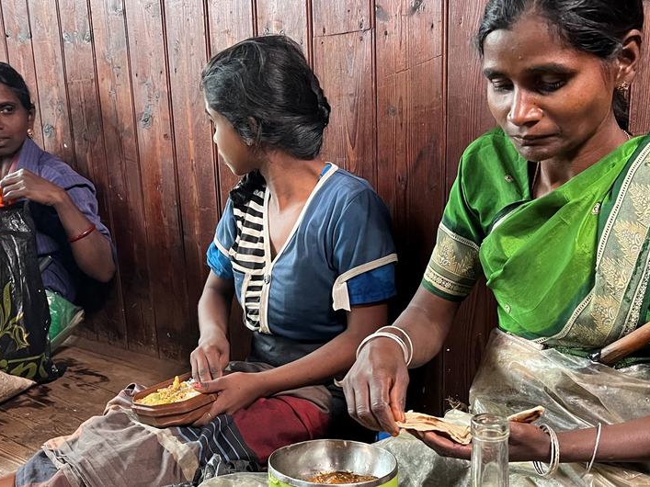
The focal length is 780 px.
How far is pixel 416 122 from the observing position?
1.88 metres

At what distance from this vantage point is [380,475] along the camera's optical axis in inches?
48.7

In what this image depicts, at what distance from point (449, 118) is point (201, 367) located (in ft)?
2.65

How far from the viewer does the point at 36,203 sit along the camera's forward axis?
2652mm

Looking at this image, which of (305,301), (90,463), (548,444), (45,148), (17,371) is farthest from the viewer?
(45,148)

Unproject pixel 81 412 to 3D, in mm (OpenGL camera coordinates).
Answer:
(-730, -505, -2307)

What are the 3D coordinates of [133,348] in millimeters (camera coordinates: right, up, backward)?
(-711, -391, -2869)

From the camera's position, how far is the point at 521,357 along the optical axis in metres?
1.33

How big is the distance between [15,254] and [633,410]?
5.90ft

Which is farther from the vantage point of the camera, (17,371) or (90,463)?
(17,371)

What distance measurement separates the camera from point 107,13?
8.35 ft

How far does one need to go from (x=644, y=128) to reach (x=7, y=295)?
1.79 metres

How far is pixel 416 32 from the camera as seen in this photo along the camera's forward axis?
182 cm

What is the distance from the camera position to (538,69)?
1.16 metres

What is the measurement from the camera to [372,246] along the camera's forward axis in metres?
1.75

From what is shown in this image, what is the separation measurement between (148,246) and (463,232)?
1498mm

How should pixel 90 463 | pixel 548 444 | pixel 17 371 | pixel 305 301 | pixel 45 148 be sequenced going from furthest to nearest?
pixel 45 148 > pixel 17 371 > pixel 305 301 > pixel 90 463 > pixel 548 444

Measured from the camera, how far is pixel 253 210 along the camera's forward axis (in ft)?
6.35

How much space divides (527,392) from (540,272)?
8.1 inches

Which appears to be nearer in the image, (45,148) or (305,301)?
(305,301)

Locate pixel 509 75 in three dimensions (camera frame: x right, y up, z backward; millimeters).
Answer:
(278, 253, -1190)

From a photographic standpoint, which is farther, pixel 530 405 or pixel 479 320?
pixel 479 320

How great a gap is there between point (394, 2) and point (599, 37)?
79 centimetres
